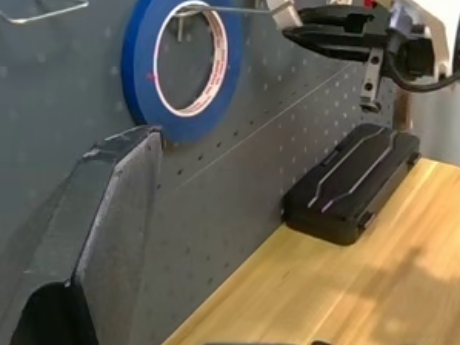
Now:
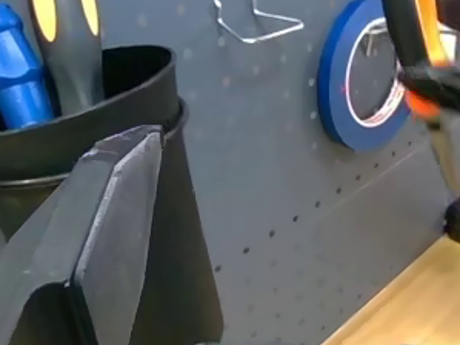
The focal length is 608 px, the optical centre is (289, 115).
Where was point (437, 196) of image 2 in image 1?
[272, 185]
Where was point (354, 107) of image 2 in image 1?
[166, 95]
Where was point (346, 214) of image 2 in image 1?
[170, 211]
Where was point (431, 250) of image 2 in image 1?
[269, 241]
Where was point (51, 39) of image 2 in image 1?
out of view
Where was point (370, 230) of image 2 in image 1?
[198, 226]
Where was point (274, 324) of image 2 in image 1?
hidden
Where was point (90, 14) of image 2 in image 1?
out of view
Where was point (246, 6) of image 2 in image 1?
out of view
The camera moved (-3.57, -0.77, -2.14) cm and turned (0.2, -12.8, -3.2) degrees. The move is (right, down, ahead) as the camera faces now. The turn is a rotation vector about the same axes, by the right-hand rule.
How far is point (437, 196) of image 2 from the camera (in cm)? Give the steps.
In image 1: (272, 185)
Lens distortion: small
With the camera's turn undone = (272, 185) rotated by (-0.2, 12.8, 3.2) degrees = (405, 191)
Shift in x = 405 - 437 = -32 px
Pixels from centre = 405 - 289 = 116 px
Depth = (focal length * move right - pixels from centre * move ahead) / shift = (608 * (-3.57) - 116 * (-2.14)) / (-32) = (-2170.56 - (-248.24)) / (-32) = -1922.32 / (-32) = 60.1 cm
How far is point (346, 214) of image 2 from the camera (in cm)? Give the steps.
In image 1: (170, 211)
Lens distortion: small
With the camera's turn undone = (170, 211) rotated by (-0.2, 12.8, 3.2) degrees = (302, 208)
Shift in x = 302 - 346 = -44 px
Pixels from centre = 302 - 289 = 13 px
Depth = (focal length * move right - pixels from centre * move ahead) / shift = (608 * (-3.57) - 13 * (-2.14)) / (-44) = (-2170.56 - (-27.82)) / (-44) = -2142.74 / (-44) = 48.7 cm
